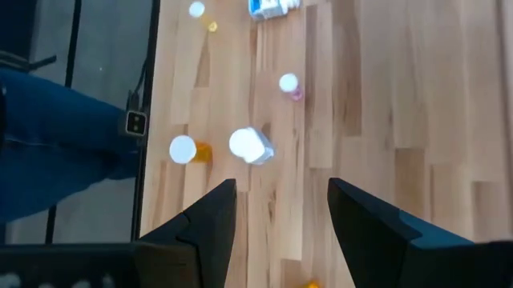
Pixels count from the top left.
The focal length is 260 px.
Q1. Could you work out how far sideways the hand must move to line up with the textured white plastic cap @ (182, 147)? No need to be exact.
A1. Left by 14 cm.

Q2. How far does the hand have to reach forward to get level with the white bottle @ (252, 148)? No need to be exact.
A2. 24 cm.

Q3. how far in front of the tool tip is the textured white plastic cap @ (182, 147), along the approach
No need to be exact.
A3. 29 cm.

